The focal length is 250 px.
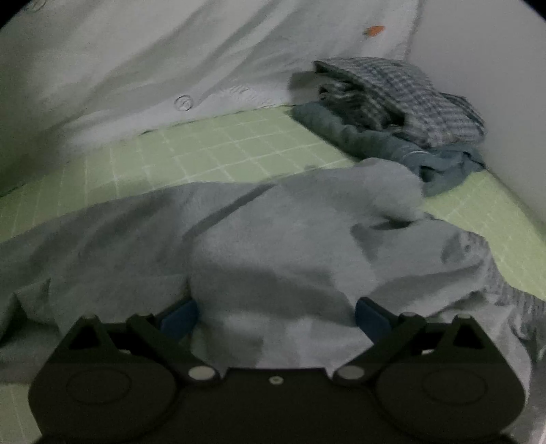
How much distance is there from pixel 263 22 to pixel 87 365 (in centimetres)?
41.8

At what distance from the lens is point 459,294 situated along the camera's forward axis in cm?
15.0

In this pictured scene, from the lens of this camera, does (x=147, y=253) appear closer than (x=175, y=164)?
Yes

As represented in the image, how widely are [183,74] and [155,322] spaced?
1.103 ft

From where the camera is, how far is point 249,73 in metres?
0.35

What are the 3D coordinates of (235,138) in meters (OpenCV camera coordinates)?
(-0.056, -0.123, 0.302)

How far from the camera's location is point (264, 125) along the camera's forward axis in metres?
0.34

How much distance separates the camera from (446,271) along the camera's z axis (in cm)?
16.8

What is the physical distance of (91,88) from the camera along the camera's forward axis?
20.5 cm

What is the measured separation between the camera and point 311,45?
36.1 cm

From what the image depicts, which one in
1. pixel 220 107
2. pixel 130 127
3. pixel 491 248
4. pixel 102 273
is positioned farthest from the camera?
pixel 220 107

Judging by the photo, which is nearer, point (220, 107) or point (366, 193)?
point (366, 193)

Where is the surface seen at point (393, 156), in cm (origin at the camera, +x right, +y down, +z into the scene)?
(12.1, -8.3, 23.8)

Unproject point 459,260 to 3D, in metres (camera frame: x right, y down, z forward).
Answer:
(0.151, 0.022, 0.173)

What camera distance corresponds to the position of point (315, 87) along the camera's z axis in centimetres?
44.8

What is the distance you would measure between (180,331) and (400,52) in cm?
68.1

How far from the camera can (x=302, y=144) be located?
1.010 feet

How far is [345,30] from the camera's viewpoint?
14.28 inches

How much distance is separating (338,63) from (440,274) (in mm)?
344

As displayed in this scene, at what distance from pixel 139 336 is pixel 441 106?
40.4cm

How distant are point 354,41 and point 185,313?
0.56 m

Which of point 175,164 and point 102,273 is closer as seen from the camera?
point 102,273

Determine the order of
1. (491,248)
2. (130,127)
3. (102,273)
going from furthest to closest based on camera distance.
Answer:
(130,127) → (491,248) → (102,273)
